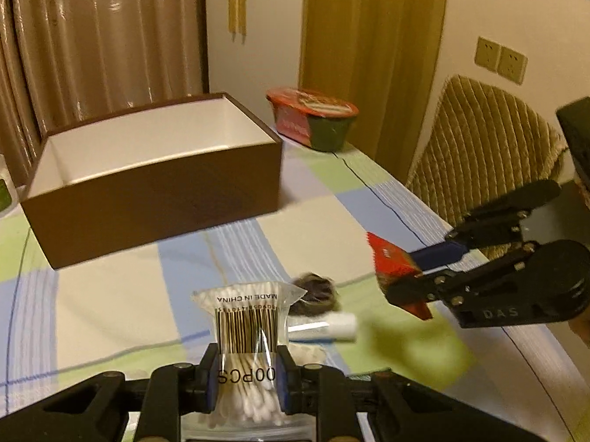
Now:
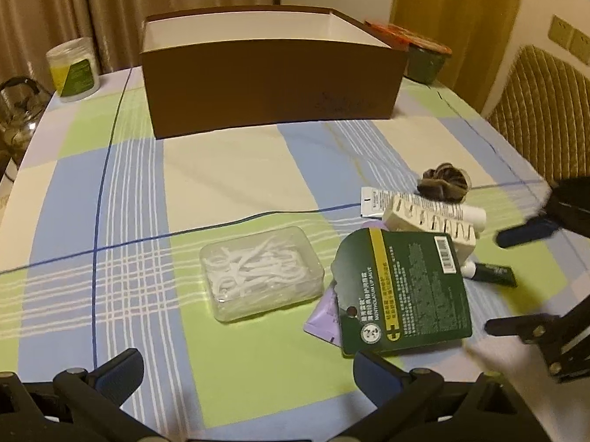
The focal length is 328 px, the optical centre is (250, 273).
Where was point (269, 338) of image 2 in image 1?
out of view
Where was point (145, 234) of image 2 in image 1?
[41, 369]
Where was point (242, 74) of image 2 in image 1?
[112, 206]
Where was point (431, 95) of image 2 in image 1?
[335, 166]
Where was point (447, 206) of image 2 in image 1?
[308, 319]
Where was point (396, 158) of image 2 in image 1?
[273, 262]
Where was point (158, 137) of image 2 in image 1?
[54, 268]
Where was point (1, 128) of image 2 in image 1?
out of view
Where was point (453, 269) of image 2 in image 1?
hidden
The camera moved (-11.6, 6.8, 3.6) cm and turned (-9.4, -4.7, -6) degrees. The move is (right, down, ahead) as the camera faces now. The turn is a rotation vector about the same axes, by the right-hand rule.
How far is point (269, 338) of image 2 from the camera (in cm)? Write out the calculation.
Match in image 1: out of view, so can't triangulate
Depth by eye: about 23.4 cm
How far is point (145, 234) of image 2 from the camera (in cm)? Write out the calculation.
Match in image 1: (41, 369)
Lens distortion: too large to triangulate
Depth by eye: about 28.9 cm
